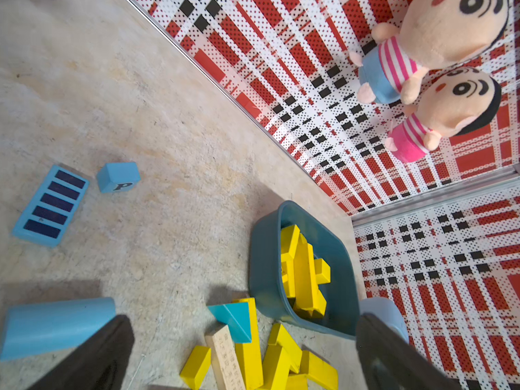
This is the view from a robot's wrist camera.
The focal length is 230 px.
(1) Where would you grab the teal bin @ x=339, y=322, its left or right side, to pull it out toward the nearest side edge of the image?
Solution: right
(2) In a copy of this image mirrored left-to-right, is the blue cylinder @ x=43, y=328 to the left or right of the small yellow block @ x=196, y=368?
Solution: right
(3) Which half of a mirrored copy of this photo contains the blue cube @ x=118, y=177, right or left?
Solution: right
(4) Would the blue cube @ x=118, y=177 survive a crop that discards the left half of the image?
Solution: no
(5) To crop away whatever lies beyond the small yellow block @ x=196, y=368, on the side opposite the blue cylinder @ x=43, y=328, which edge of the image would you trim, left or right?
Solution: right
